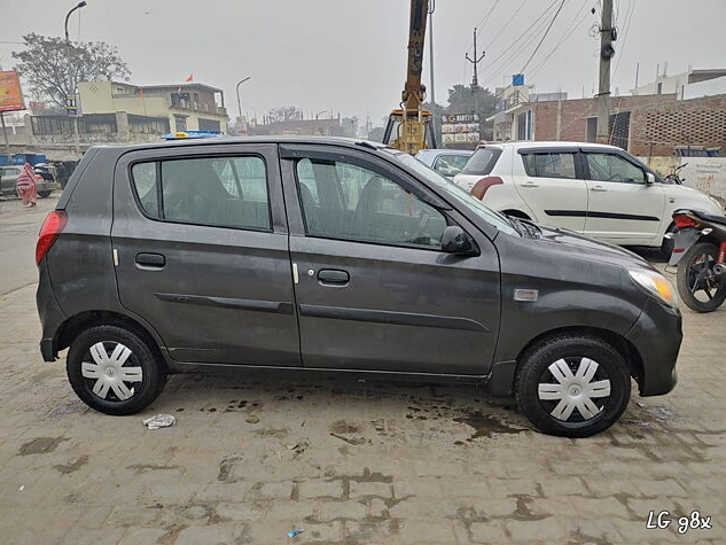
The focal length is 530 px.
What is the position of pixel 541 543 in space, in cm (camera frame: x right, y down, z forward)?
(82, 124, 244)

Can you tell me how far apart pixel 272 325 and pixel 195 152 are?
4.05 ft

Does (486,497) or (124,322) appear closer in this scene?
(486,497)

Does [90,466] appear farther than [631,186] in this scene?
No

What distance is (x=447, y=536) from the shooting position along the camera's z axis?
2.49m

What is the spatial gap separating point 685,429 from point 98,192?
13.4 ft

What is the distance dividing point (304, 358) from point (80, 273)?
155 cm

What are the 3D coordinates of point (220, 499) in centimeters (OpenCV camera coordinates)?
(-74, 118, 277)

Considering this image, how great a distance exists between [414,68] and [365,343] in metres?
10.4

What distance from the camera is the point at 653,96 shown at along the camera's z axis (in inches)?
1309

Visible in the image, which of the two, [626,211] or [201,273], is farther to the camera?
[626,211]

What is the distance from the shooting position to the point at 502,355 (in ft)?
10.7

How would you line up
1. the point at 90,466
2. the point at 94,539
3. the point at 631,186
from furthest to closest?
1. the point at 631,186
2. the point at 90,466
3. the point at 94,539

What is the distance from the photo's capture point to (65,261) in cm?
346

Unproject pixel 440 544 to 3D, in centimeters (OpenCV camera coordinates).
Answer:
(36, 124, 244)

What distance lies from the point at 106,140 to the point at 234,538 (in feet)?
173

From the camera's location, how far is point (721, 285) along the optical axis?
5.63m

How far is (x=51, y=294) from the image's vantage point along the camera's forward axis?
3514 mm

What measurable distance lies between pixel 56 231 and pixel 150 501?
184 centimetres

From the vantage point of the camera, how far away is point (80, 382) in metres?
3.60

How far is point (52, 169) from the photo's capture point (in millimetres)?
28242

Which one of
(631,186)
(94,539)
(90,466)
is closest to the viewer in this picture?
(94,539)

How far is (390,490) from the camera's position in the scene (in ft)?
9.24
